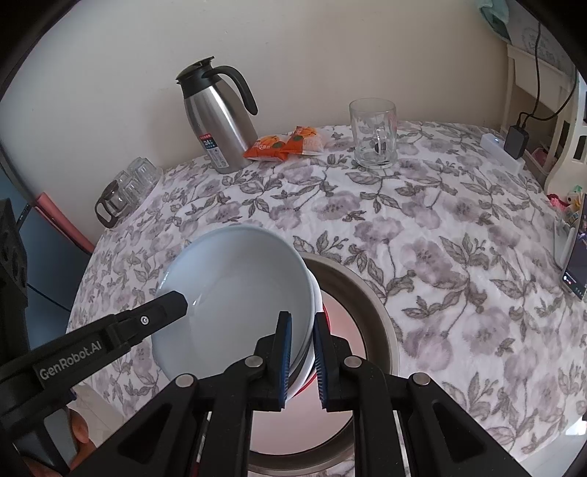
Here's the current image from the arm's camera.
Give the 3D distance separating pixel (410, 242) and the steel thermos jug near (220, 121). Reply in plain English.
421 millimeters
Give the 3D distance separating pixel (390, 332) and the round metal basin near (378, 308). Reply in plain English.
25 millimeters
Give the 3D distance separating the pale blue bowl near (235, 290) and the floral tablecloth near (440, 228). Reply in plain English.
285 millimeters
Give the 3D distance separating pixel (113, 307) and pixel (417, 212). Reply in plain English.
627 millimeters
Give the 3D distance separating pixel (487, 264) and pixel (434, 190). Reply in plain English.
148 millimeters
